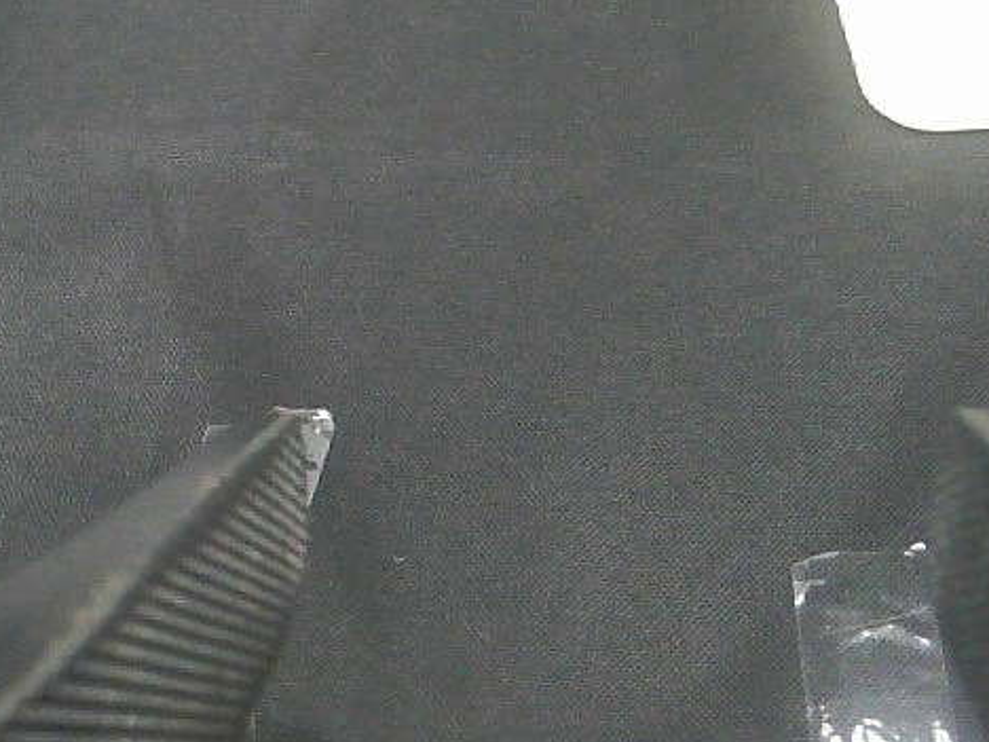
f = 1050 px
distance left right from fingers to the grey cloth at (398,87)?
About 9.6 centimetres left.
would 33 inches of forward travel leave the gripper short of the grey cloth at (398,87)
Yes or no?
no
